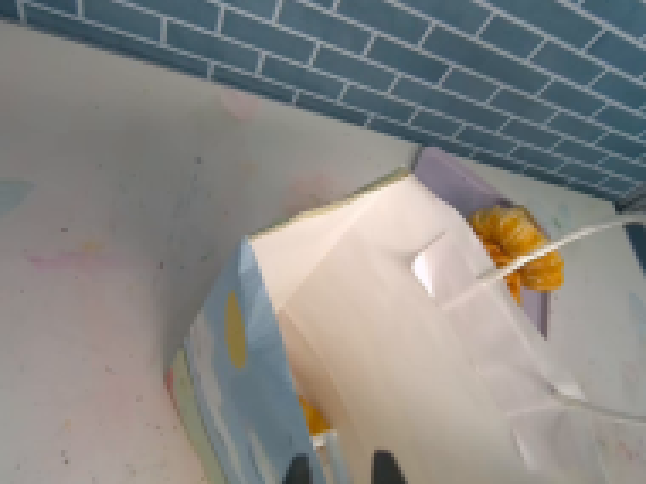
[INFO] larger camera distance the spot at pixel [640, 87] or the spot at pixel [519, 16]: spot at pixel [640, 87]
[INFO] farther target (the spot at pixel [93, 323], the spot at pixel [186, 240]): spot at pixel [186, 240]
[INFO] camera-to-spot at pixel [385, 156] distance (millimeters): 613
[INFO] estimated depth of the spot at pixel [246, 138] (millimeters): 531
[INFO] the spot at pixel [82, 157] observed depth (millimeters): 439
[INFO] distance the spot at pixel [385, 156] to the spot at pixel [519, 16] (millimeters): 243
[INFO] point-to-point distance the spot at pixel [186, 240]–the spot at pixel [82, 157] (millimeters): 135
